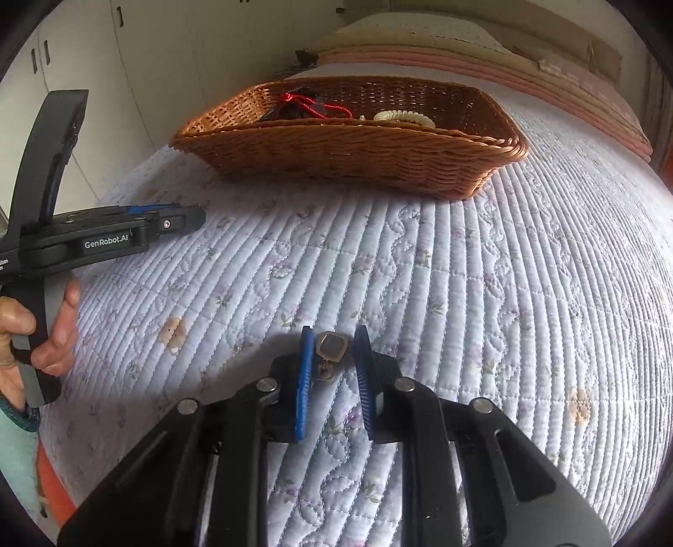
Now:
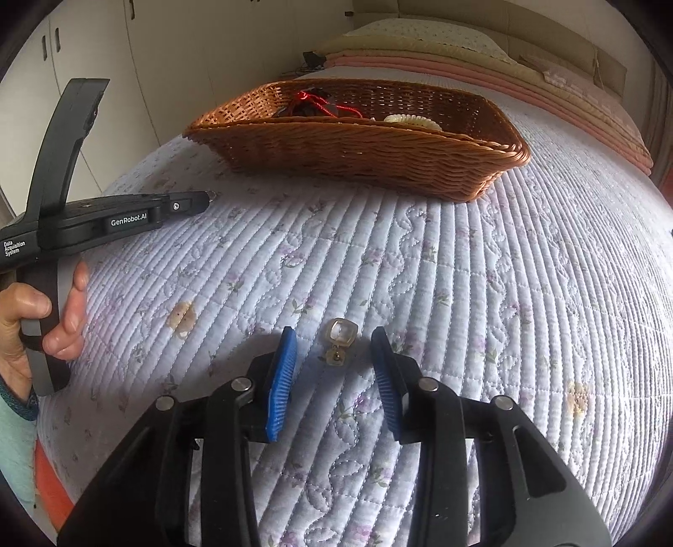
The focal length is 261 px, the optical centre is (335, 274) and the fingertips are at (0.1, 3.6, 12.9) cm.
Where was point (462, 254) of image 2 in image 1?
[458, 257]
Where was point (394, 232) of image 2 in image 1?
[386, 236]
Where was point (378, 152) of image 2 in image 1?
[366, 153]
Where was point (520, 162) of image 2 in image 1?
[517, 157]
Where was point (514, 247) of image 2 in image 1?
[513, 247]
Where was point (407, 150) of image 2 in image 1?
[397, 149]
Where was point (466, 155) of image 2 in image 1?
[459, 152]
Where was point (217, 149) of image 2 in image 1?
[204, 157]
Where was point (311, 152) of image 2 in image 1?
[298, 156]
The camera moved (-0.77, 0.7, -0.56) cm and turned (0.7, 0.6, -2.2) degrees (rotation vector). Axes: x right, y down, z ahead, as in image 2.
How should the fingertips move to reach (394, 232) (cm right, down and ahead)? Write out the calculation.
Same point in image 1: (386, 236)
Lens distortion: small
With the camera's turn undone = (386, 236) rotated by (-0.7, -0.6, 2.2) degrees = (384, 241)
Disparity in x = 384 - 394 = -10 px
Pixels from centre = 384 - 335 = 49 px
Depth = (focal length * move right - pixels from centre * move ahead) / disparity = (261 * (-0.77) - 49 * (-0.56)) / (-10) = (-200.97 - (-27.44)) / (-10) = -173.53 / (-10) = 17.4 cm
Right of the camera = (x - centre x) * depth / focal length = (394 - 335) * 17.4 / 261 = 3.9 cm
Down from the camera = (y - centre y) * depth / focal length = (232 - 274) * 17.4 / 261 = -2.8 cm
Offset = (right, down, depth) - fingertips = (3.9, -2.8, 17.4) - (0.1, 3.6, 12.9) = (3.8, -6.4, 4.5) cm
Between the fingers? no
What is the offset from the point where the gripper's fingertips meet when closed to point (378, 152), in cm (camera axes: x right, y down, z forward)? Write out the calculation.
Same point in image 1: (366, 153)
Lens distortion: too large to triangulate
Depth by eye ≈ 15.9 cm
Right of the camera ≈ 2.9 cm
Down from the camera ≈ -8.1 cm
Offset = (right, down, depth) - fingertips = (2.9, -8.1, 15.9) - (0.1, 3.6, 12.9) = (2.8, -11.7, 3.0) cm
Between the fingers? no
